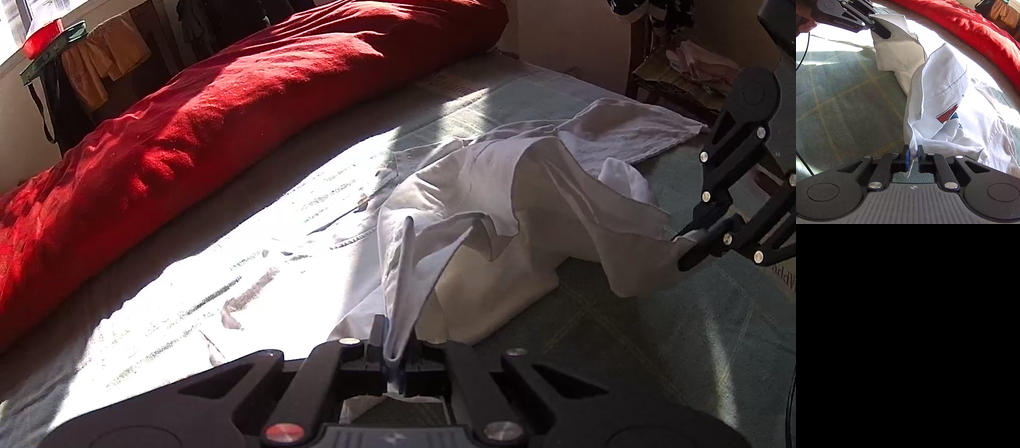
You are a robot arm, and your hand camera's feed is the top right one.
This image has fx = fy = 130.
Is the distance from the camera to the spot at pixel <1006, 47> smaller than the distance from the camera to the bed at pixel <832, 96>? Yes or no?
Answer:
No.
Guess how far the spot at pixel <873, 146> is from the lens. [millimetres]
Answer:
231 millimetres.
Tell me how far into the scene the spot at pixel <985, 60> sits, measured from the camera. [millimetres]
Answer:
459 millimetres.
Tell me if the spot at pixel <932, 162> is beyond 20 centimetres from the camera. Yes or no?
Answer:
No.
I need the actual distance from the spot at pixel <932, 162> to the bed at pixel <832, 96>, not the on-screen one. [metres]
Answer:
0.271 metres.
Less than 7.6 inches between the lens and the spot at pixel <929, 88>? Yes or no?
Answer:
Yes.
